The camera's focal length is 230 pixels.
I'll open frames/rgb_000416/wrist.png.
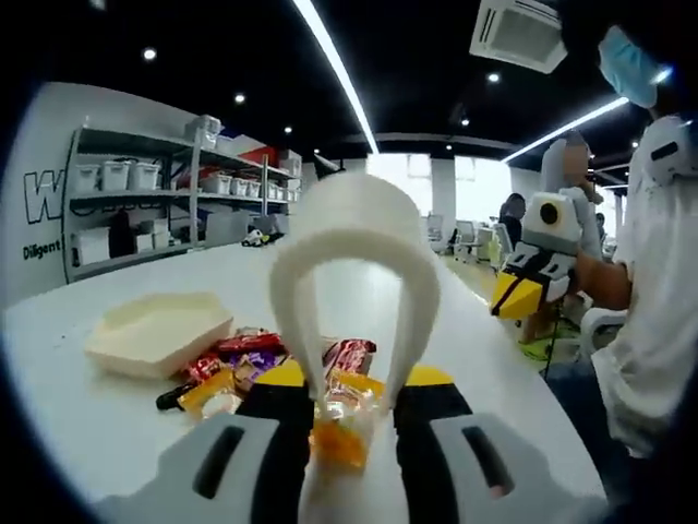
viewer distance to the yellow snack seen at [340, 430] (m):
0.11
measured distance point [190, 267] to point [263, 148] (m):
4.23
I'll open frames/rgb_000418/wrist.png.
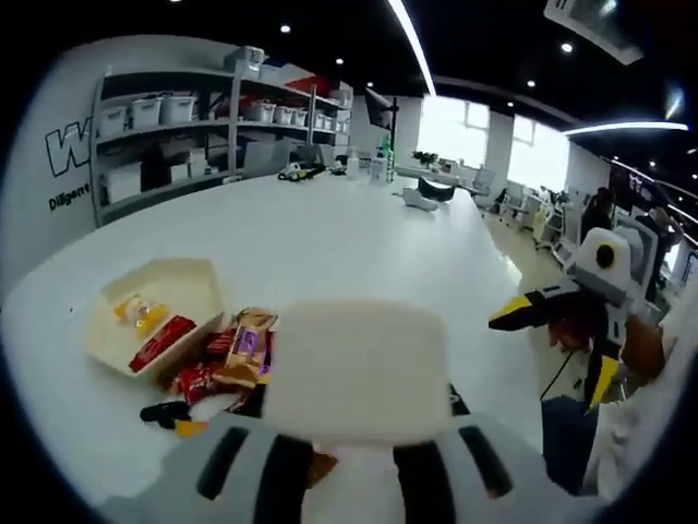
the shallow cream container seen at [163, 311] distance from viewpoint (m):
0.19
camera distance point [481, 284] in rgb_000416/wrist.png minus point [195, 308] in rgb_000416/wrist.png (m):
2.70
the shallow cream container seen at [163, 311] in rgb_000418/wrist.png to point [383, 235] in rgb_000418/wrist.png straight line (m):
0.41
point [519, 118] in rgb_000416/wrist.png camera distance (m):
2.73
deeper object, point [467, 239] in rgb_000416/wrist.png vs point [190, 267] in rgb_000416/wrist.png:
point [467, 239] in rgb_000416/wrist.png
